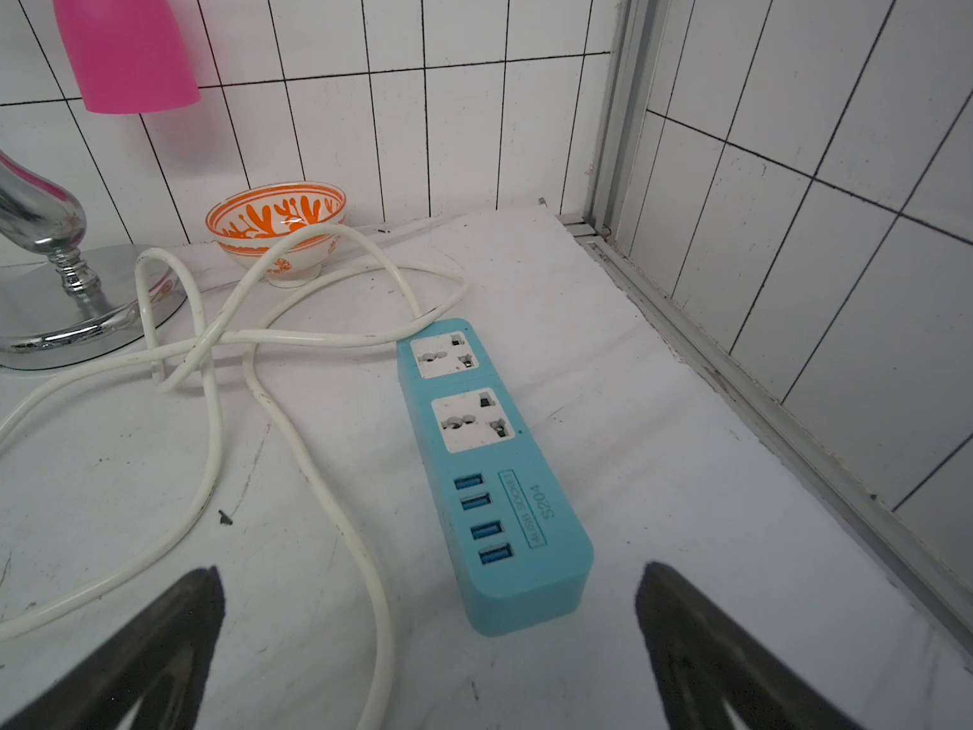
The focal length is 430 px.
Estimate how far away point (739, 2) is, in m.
0.280
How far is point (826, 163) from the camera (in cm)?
23.5
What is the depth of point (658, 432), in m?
0.242
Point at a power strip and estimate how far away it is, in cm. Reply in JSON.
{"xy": [521, 554], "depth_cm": 16.0}
